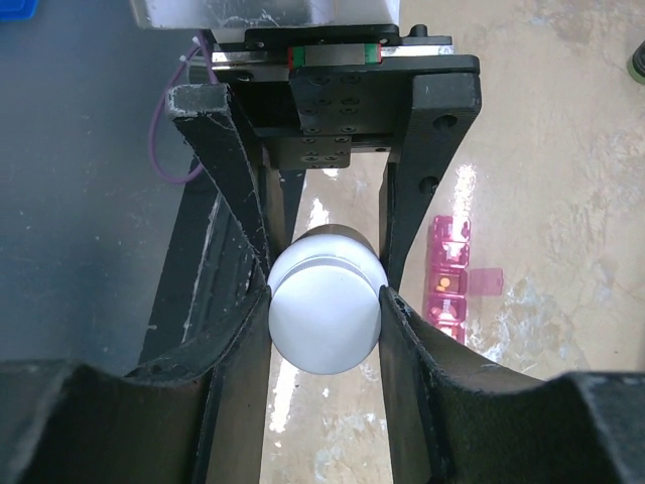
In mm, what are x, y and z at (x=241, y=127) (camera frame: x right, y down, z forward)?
(-31, -43, 140)

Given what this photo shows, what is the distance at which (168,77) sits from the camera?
540mm

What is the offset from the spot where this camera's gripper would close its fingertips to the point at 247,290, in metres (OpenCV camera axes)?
(-0.097, 0.032, 0.319)

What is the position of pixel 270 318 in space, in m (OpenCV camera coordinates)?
(-0.019, 0.022, 0.125)

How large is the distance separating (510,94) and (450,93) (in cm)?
42.5

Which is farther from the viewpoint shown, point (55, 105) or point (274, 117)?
point (55, 105)

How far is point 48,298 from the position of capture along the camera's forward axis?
1.620ft

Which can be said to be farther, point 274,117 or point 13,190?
point 13,190

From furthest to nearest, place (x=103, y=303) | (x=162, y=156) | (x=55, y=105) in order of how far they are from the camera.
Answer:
(x=55, y=105)
(x=162, y=156)
(x=103, y=303)

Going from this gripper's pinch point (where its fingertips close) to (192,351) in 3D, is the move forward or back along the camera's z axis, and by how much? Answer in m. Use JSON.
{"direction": "back", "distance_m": 0.063}

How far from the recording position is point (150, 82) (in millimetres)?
543

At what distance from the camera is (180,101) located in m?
0.123

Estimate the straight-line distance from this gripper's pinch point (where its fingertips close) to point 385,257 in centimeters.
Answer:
4.5

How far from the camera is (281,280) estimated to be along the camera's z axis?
0.138 meters

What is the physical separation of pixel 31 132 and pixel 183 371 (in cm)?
64.5

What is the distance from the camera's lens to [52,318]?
0.487 metres

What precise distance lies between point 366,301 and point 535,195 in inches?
15.47

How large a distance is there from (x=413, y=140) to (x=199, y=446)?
0.110 metres

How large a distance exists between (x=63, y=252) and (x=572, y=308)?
0.609 metres

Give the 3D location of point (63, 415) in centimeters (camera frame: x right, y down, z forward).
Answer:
(-2.4, 1.5, 3.6)

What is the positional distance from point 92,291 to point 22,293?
0.098 meters

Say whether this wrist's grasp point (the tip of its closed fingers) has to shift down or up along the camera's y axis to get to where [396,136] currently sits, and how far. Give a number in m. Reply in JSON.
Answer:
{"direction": "up", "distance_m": 0.061}

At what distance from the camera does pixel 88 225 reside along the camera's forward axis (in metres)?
0.508

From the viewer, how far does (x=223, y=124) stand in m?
0.129

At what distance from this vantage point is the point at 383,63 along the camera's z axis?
12.1 cm

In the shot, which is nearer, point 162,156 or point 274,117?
point 274,117

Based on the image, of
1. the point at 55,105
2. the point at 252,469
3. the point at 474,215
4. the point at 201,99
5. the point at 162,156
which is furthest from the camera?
the point at 55,105
